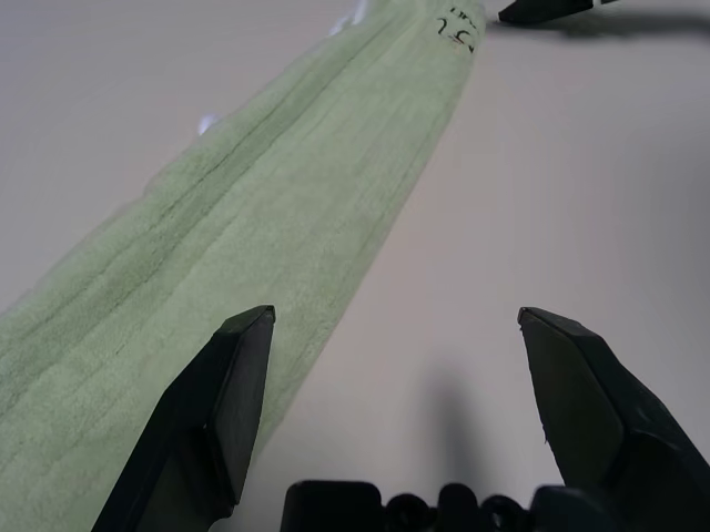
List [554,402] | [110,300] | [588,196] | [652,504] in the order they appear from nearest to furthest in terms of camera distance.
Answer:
[652,504] → [554,402] → [110,300] → [588,196]

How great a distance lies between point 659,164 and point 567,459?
0.253m

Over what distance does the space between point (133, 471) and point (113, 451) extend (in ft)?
0.305

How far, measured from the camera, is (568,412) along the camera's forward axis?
9.2 centimetres

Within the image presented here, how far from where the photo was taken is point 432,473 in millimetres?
153

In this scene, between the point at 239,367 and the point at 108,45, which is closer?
the point at 239,367

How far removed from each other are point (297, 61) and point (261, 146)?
0.348ft

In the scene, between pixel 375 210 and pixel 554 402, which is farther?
pixel 375 210

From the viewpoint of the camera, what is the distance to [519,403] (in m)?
0.171

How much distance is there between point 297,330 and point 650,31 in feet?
1.418

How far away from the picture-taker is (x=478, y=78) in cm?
32.3

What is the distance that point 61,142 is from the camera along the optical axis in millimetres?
254

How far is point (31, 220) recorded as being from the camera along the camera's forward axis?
0.706 feet

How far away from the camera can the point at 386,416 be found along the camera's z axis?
0.543ft

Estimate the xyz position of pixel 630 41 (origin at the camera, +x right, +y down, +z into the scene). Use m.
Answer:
(0.240, -0.198, 0.376)

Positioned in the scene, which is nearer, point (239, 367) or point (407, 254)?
point (239, 367)

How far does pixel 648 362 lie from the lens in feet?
0.604

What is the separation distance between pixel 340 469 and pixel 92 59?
0.332 m

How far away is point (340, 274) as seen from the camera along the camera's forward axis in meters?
0.195

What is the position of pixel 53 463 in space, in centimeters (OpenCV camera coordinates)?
(-9.6, 6.3, 13.9)

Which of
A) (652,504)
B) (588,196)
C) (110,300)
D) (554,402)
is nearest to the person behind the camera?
(652,504)

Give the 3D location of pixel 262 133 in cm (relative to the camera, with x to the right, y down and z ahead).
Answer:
(-5.1, -7.5, 24.2)

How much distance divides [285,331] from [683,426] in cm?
15.9
